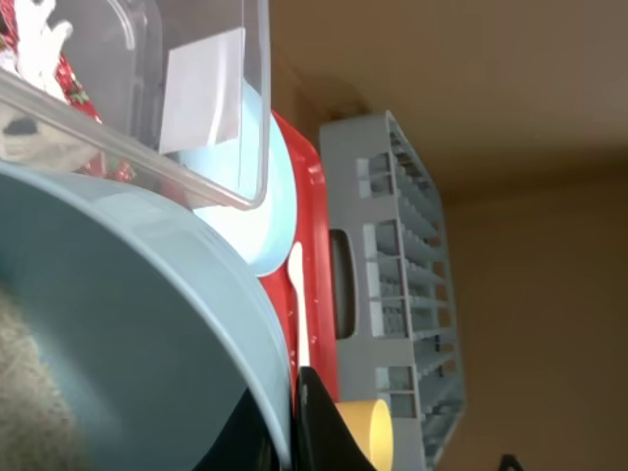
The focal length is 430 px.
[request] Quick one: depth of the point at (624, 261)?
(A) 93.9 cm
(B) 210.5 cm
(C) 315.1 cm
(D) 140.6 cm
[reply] A
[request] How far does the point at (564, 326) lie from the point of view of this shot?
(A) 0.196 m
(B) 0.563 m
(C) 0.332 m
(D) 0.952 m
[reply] D
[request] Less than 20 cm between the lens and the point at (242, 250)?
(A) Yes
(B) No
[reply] B
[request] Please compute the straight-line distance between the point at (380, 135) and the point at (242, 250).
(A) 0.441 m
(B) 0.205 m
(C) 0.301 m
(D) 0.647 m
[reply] C
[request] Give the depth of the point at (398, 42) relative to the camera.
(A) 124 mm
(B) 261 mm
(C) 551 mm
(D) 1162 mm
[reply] C
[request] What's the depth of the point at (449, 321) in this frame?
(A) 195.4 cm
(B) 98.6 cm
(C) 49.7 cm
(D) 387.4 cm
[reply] B
